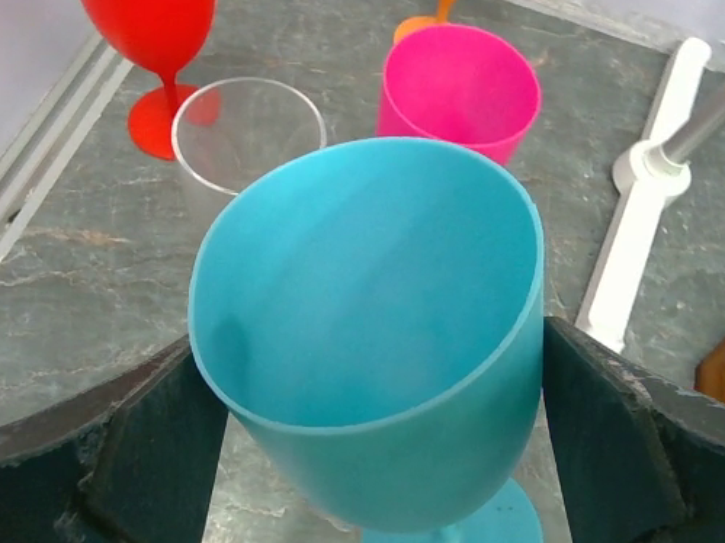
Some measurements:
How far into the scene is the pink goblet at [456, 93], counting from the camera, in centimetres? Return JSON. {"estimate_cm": 33.6}
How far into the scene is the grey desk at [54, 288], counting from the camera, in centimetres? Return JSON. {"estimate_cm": 38.5}
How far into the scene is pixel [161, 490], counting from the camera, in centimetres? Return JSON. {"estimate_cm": 10.5}
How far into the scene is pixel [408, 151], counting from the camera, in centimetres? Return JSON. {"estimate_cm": 14.3}
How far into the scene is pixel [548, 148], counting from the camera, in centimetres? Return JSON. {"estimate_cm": 48.6}
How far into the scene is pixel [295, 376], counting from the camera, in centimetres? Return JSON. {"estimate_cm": 16.1}
